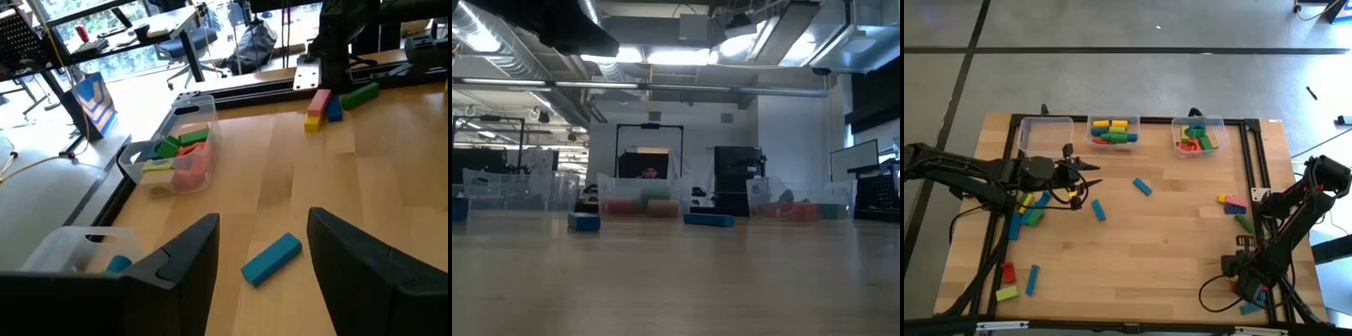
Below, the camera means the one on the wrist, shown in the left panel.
The blue block at pixel (x=271, y=259) is at a depth of fourteen inches.
The blue block at pixel (x=271, y=259) has a width of one inch.
From one end to the other, the blue block at pixel (x=271, y=259) is roughly three inches.
